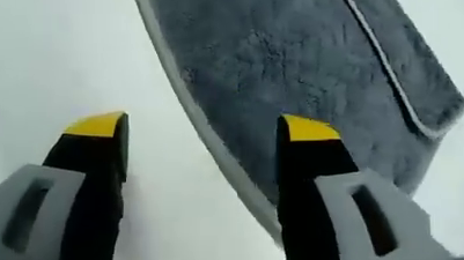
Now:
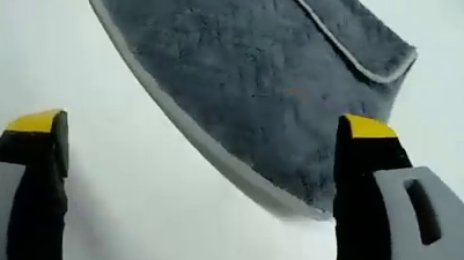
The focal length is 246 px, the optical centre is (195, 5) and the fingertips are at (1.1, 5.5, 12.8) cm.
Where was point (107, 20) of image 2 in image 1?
[156, 33]
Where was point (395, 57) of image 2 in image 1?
[448, 109]
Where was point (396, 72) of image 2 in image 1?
[446, 126]
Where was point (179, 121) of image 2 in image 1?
[227, 168]
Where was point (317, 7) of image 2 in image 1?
[384, 43]
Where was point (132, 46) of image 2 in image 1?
[184, 70]
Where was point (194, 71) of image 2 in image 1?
[253, 110]
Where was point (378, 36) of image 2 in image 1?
[436, 83]
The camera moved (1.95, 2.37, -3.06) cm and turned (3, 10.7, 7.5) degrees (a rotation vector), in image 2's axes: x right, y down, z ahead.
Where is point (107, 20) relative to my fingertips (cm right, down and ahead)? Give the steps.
In image 1: (156, 33)
Lens distortion: small
Corrected for the turn = (156, 33) rotated by (-3, -10.7, -7.5) degrees = (112, 56)
Shift in y = 56 - 20 = 36 px
Pixels from centre = 56 - 5 = 51 px
Depth = (focal length * move down - pixels from centre * move ahead) / shift = (246 * 2.37 - 51 * (-3.06)) / 36 = (583.02 - (-156.06)) / 36 = 739.08 / 36 = 20.5 cm
Right of the camera ≈ -7.8 cm
Down from the camera ≈ 1.3 cm
From the fingertips = (right, down, depth) - fingertips = (-7.8, 1.3, 20.5) - (1.1, 5.5, 12.8) = (-8.9, -4.2, 7.7) cm
Would closing now pinch that exact spot? no
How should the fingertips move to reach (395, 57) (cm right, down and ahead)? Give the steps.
In image 1: (448, 109)
Lens distortion: too large to triangulate
Estimated depth ≈ 19.5 cm
Right of the camera ≈ 21.4 cm
Down from the camera ≈ 5.6 cm
From the fingertips = (right, down, depth) - fingertips = (21.4, 5.6, 19.5) - (1.1, 5.5, 12.8) = (20.3, 0.1, 6.7) cm
Would closing now pinch that exact spot? no
